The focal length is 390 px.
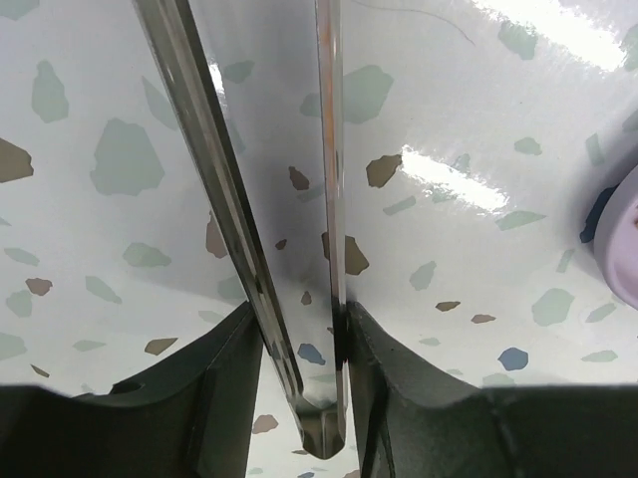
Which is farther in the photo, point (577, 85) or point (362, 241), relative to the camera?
point (362, 241)

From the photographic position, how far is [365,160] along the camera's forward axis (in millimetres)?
114

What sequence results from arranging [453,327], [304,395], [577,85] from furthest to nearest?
[304,395]
[453,327]
[577,85]

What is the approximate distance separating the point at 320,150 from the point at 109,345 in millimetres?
129

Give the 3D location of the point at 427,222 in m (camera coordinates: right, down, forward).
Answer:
(0.033, -0.006, 0.126)

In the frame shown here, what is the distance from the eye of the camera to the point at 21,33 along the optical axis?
0.319 feet

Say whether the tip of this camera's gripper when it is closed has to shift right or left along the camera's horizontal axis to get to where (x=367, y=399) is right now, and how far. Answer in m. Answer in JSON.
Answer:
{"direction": "right", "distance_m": 0.017}

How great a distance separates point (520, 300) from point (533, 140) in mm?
63

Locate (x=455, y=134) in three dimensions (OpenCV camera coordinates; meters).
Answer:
(0.036, -0.030, 0.109)

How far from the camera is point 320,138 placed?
4.36 inches

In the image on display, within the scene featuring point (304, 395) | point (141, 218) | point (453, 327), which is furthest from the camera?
point (304, 395)

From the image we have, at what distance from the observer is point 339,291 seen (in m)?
0.139

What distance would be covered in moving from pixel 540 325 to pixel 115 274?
164 mm

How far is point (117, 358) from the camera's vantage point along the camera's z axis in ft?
0.564

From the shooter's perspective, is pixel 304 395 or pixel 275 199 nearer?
pixel 275 199

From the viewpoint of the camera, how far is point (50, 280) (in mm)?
146

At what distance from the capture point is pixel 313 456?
0.716ft

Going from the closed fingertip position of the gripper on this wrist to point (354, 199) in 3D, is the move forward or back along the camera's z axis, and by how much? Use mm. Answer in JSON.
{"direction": "back", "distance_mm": 27}

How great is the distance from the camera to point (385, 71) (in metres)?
0.100

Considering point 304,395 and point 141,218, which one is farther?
point 304,395

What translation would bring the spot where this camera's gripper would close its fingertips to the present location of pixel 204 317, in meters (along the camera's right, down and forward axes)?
(-0.040, 0.006, 0.007)

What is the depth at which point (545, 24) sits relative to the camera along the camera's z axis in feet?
0.303

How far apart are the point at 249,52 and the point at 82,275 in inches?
4.12

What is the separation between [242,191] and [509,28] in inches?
3.03

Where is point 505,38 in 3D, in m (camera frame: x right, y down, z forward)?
(0.044, -0.050, 0.094)

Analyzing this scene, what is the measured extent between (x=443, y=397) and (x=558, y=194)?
86 millimetres

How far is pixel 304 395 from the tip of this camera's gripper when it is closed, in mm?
60
